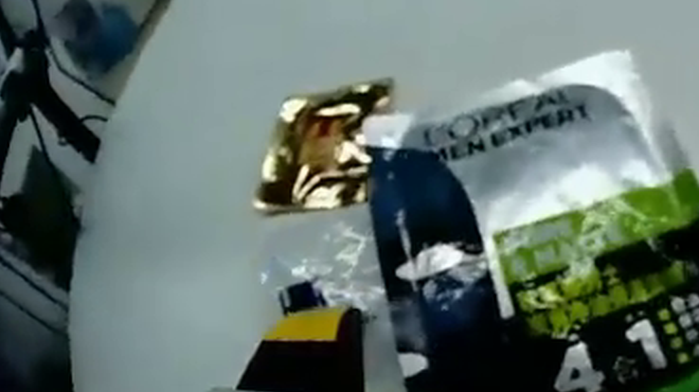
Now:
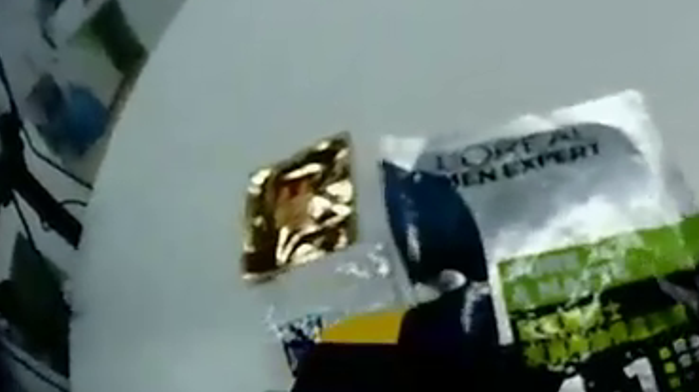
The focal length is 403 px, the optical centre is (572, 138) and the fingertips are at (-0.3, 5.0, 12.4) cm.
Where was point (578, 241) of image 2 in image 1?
[571, 207]
